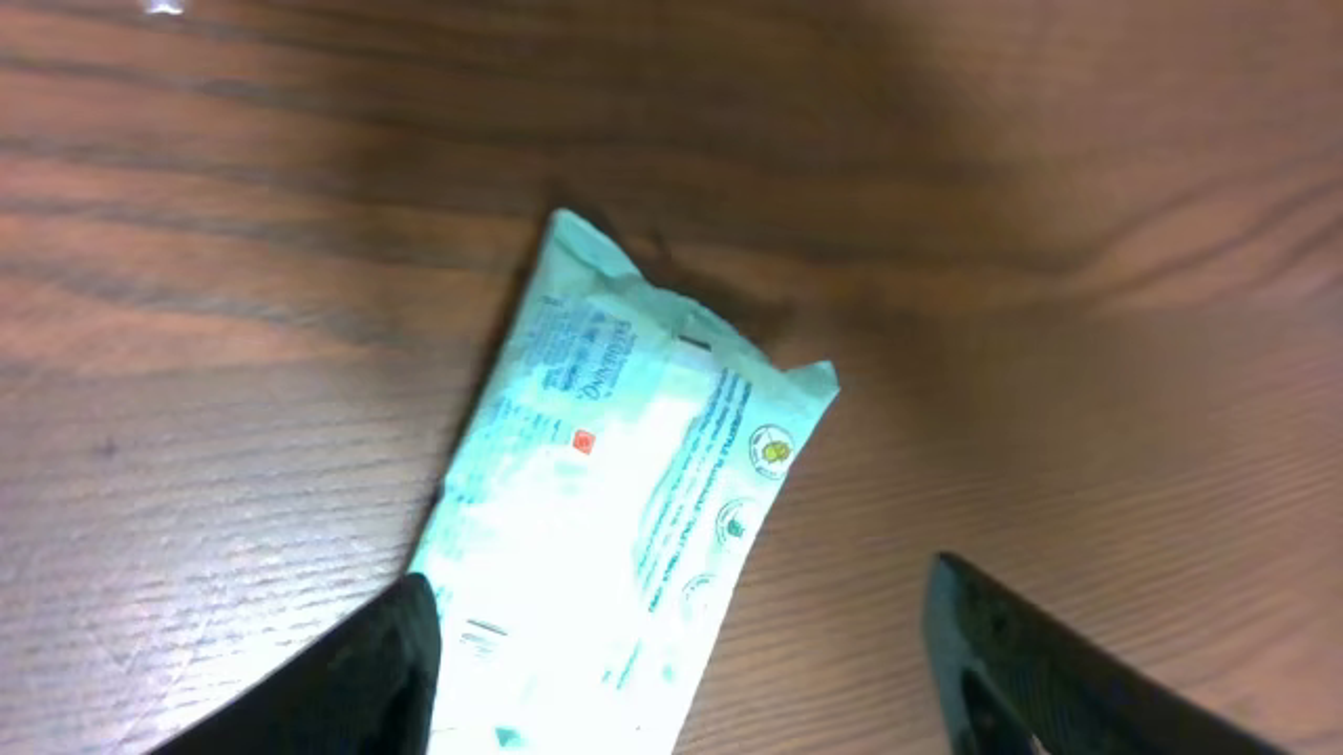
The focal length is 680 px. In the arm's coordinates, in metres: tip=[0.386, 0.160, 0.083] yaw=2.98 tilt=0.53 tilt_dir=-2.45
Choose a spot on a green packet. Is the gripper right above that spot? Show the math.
Green packet: pixel (641, 428)
Where the gripper would land: (562, 514)
Gap right in the image ≈ 0.017 m
Gap up in the image ≈ 0.020 m
Image right, in the arm's axes = (cos(yaw), sin(yaw)) = (cos(2.98), sin(2.98)) = (-0.987, 0.161)
Image up, in the arm's axes = (-sin(yaw), cos(yaw)) = (-0.161, -0.987)
Move = gap right · image right + gap up · image up = 0.017 · (-0.987, 0.161) + 0.020 · (-0.161, -0.987) = (-0.020, -0.017) m
Goal = tip + move = (0.386, 0.160) + (-0.020, -0.017) = (0.366, 0.143) m
Distance to move = √((-0.020)² + (-0.017)²) = 0.026 m
Lined up (within 0.02 m)? 0.026 ≥ 0.02, so no
